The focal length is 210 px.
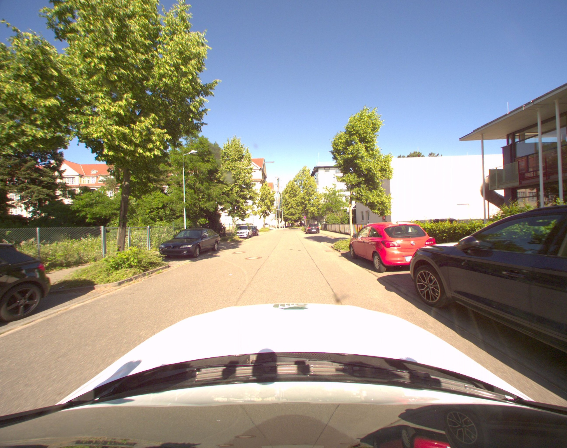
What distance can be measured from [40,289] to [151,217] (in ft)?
51.4

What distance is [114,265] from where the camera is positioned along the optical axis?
650 cm

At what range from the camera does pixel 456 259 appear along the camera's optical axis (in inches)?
124

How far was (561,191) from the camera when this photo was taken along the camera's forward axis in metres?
9.89

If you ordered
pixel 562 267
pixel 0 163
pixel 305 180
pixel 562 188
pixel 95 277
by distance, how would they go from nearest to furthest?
1. pixel 562 267
2. pixel 95 277
3. pixel 562 188
4. pixel 0 163
5. pixel 305 180

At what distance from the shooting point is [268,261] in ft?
28.0

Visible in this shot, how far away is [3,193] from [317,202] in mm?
41121

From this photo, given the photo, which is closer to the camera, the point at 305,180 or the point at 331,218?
the point at 331,218

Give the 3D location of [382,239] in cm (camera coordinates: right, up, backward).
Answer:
(277, -49, -614)

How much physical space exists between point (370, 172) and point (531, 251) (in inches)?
378

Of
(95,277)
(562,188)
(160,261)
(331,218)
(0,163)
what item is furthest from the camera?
(331,218)

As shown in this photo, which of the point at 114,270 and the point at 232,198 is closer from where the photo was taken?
the point at 114,270

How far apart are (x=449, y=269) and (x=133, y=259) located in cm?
818

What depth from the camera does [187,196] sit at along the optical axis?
17283mm

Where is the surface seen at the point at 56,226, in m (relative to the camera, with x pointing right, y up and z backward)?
(-20.01, -0.32, -18.34)

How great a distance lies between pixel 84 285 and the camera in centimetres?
572

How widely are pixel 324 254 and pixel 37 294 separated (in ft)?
29.4

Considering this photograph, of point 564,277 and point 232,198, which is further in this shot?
point 232,198

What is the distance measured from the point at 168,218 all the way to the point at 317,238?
44.6ft

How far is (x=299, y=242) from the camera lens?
17206 millimetres

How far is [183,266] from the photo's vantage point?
849cm

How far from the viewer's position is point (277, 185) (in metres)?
63.6

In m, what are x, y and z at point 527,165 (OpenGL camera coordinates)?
(13.31, 3.10, -11.75)
